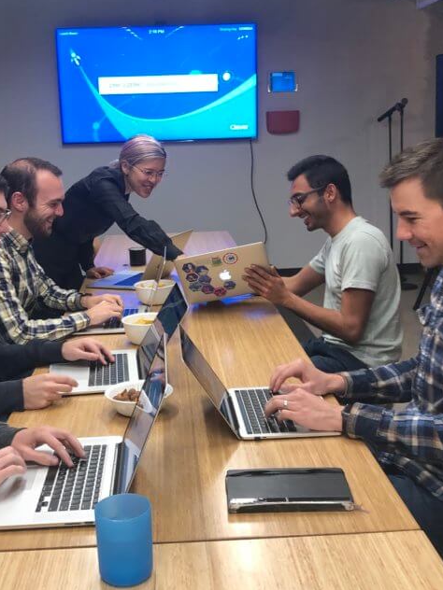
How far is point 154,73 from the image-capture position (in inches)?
220

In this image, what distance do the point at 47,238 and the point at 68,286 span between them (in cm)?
26

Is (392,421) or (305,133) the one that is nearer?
(392,421)

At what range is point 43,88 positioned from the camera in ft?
18.2

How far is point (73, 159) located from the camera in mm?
5737

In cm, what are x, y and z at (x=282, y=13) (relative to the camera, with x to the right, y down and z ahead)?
(53, -245, 562)

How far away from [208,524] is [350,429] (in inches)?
17.7

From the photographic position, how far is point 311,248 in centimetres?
619

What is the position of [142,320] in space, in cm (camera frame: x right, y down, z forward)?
(-26, 8, 215)

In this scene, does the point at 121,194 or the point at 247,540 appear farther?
the point at 121,194

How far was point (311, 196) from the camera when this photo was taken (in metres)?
2.54

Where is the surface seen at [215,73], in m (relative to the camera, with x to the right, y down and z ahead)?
(-0.05, -1.94, 5.63)

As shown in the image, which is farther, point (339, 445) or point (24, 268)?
point (24, 268)

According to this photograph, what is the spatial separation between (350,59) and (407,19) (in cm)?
60

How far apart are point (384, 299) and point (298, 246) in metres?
3.79

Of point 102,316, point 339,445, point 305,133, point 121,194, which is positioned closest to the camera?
point 339,445

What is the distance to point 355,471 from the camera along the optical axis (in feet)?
4.47

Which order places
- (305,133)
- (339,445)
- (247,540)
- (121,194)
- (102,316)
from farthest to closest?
1. (305,133)
2. (121,194)
3. (102,316)
4. (339,445)
5. (247,540)

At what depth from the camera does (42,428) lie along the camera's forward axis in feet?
4.61

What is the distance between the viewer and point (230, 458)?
1421mm

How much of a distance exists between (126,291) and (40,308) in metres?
0.39

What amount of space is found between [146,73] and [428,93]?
2.54m

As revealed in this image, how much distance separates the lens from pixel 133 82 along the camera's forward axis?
5607 millimetres
